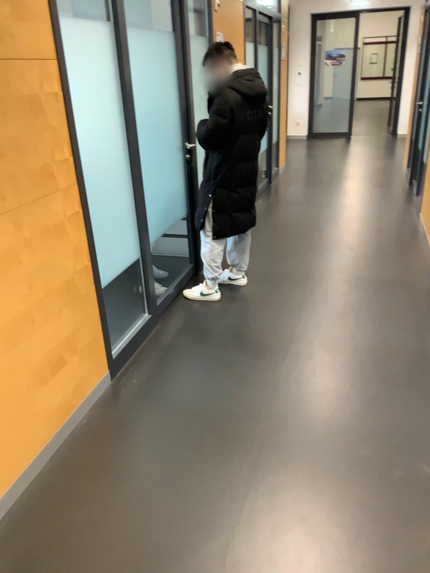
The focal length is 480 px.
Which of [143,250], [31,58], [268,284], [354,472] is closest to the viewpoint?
[31,58]

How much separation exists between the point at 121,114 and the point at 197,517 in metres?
2.01

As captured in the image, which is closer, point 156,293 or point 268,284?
point 156,293

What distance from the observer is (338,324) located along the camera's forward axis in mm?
2992

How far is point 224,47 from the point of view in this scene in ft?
10.3

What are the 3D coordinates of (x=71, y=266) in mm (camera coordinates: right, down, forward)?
(-644, -63, 2150)

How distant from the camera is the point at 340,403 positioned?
2301 mm

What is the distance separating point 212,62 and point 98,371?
2083 mm

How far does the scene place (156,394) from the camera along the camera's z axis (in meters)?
2.43

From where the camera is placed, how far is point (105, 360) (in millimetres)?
2518

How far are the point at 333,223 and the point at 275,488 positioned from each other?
3.43m

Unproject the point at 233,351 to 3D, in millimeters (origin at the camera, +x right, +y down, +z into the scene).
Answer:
(110, 416, 2777)

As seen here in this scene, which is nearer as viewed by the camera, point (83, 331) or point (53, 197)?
point (53, 197)

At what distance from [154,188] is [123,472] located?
237cm

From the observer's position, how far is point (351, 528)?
168cm

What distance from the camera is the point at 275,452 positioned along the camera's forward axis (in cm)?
202

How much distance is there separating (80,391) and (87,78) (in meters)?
1.48

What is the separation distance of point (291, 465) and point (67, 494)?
899 millimetres

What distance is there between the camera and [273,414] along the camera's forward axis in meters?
2.25

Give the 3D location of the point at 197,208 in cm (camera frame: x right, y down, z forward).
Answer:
(-12, -52, 342)

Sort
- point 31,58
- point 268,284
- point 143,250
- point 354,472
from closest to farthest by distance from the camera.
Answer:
point 31,58
point 354,472
point 143,250
point 268,284

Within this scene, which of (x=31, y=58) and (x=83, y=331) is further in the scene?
(x=83, y=331)

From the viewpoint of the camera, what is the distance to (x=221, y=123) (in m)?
2.98
